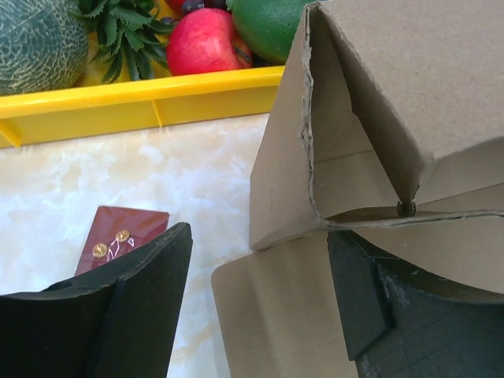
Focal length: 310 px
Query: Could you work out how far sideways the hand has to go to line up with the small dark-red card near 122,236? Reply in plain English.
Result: The TCP must translate sideways to align with the small dark-red card near 122,236, by 4.2 inches to the left.
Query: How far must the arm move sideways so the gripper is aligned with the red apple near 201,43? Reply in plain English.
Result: The lateral move that lines the hand up with the red apple near 201,43 is 1.9 inches to the left.
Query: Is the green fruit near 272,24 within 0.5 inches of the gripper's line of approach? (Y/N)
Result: N
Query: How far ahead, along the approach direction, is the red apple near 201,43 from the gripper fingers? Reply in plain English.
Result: The remaining forward travel before the fingers are even with the red apple near 201,43 is 6.8 inches.
